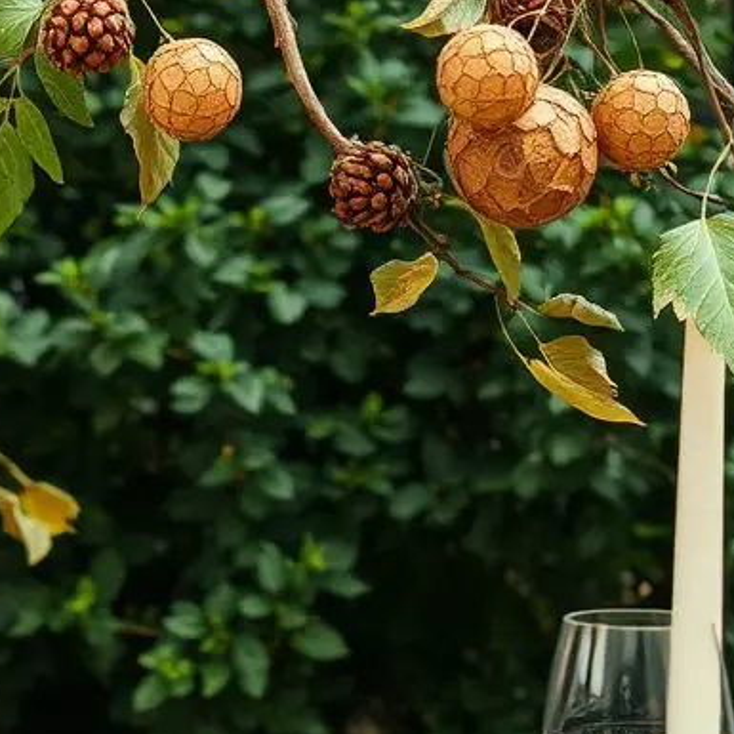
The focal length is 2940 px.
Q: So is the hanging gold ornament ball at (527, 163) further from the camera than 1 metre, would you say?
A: Yes
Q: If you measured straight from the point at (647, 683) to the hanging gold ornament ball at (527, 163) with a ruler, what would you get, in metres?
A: 0.26
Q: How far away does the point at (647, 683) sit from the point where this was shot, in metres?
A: 1.39
